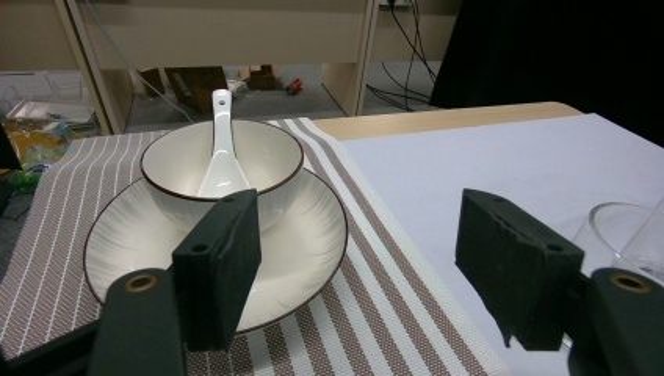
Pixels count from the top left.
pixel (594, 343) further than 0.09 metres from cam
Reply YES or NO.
NO

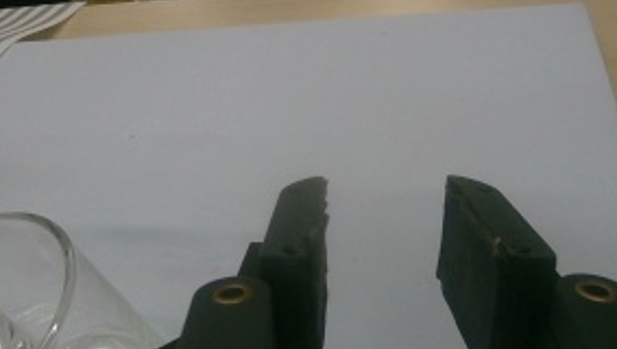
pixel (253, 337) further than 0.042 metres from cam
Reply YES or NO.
YES

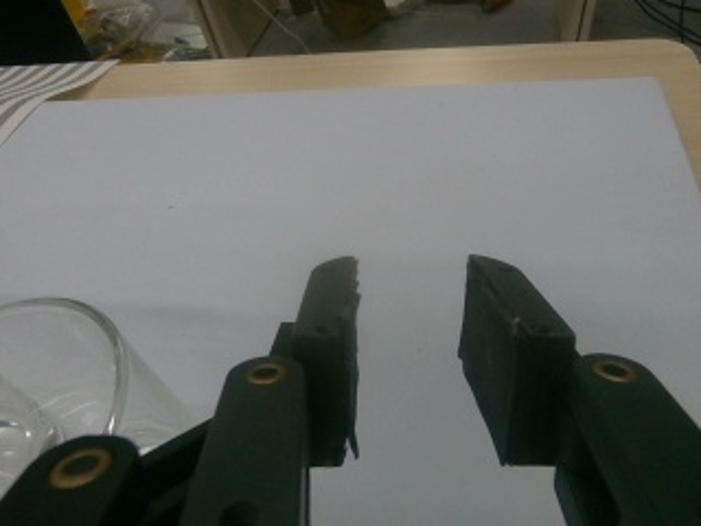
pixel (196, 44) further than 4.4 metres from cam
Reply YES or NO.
NO

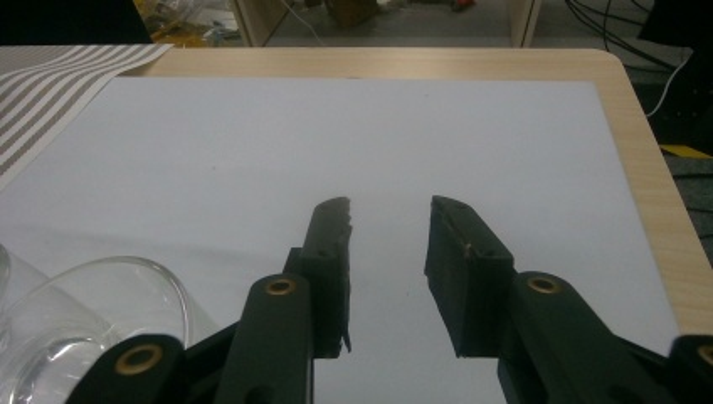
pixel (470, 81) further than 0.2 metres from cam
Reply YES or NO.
YES

